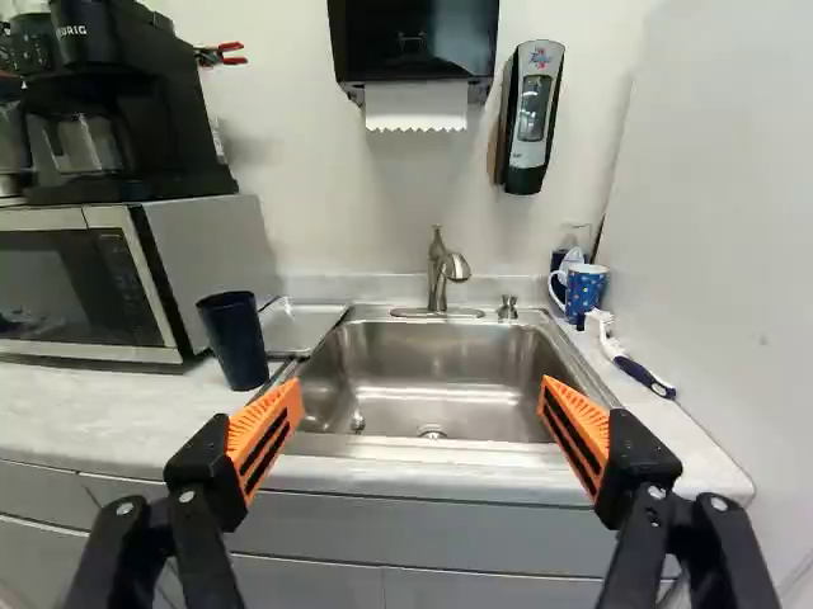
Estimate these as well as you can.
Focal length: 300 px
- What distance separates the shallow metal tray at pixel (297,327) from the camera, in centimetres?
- 78.1 centimetres
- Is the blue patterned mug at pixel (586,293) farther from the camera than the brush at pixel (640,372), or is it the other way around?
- the blue patterned mug
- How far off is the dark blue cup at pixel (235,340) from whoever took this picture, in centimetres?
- 51.7 centimetres
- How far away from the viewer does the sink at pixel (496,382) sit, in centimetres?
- 83.2 centimetres
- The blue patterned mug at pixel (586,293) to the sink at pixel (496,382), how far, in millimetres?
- 320 millimetres
